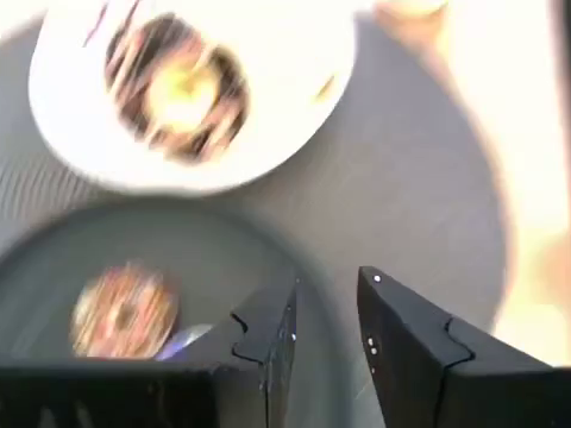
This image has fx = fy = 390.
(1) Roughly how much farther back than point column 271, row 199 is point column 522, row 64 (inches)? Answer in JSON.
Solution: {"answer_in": 1.6}
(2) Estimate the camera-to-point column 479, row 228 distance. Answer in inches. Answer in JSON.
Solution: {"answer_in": 8.8}
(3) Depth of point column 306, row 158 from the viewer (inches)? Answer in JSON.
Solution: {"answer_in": 9.3}
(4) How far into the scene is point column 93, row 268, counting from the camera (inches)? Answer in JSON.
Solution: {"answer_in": 8.0}
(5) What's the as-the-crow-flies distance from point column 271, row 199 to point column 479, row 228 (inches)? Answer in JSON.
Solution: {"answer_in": 4.8}
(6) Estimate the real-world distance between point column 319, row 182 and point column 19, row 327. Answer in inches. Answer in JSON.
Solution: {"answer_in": 7.0}
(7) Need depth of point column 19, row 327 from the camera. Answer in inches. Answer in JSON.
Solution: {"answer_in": 7.6}
